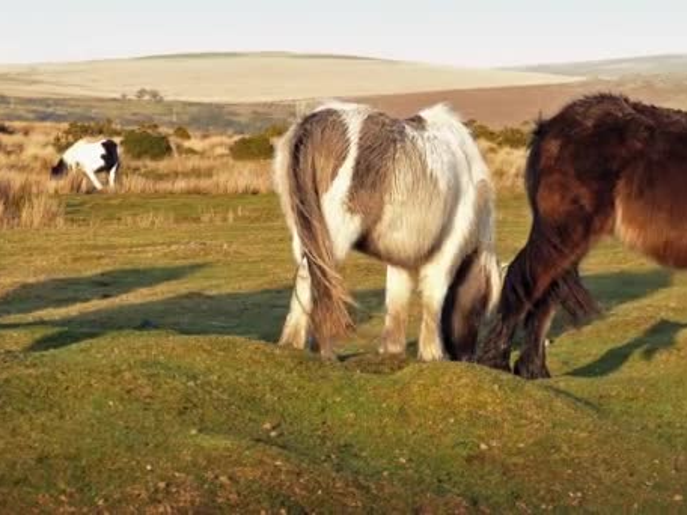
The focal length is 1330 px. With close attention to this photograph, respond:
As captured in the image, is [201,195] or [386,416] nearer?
[386,416]

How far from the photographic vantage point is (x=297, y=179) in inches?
358

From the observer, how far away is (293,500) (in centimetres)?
592

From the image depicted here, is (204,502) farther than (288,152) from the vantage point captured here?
No

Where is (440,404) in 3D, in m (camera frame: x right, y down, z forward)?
(0.54, 0.81, 7.34)

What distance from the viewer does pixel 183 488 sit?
5.90m

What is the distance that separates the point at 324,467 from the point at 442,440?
924mm

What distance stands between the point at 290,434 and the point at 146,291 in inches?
392

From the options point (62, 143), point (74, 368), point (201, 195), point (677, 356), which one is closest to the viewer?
point (74, 368)

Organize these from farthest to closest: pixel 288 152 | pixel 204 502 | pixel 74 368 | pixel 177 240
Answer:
pixel 177 240, pixel 288 152, pixel 74 368, pixel 204 502

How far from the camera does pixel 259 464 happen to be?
6192mm

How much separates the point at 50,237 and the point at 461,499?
17.0 metres

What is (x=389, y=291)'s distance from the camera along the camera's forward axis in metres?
10.1

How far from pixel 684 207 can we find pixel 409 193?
1970 millimetres

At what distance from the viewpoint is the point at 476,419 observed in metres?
7.25

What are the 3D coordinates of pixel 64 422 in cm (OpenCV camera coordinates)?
(-137, 81, 655)

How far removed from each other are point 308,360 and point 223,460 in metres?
1.74

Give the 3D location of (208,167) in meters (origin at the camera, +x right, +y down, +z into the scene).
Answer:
(-3.88, -2.58, 38.32)

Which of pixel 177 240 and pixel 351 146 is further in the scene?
pixel 177 240

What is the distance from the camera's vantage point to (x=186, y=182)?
32.9 meters

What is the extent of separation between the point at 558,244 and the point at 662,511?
3.61 metres

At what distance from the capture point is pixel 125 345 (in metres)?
8.21

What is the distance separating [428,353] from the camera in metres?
10.1
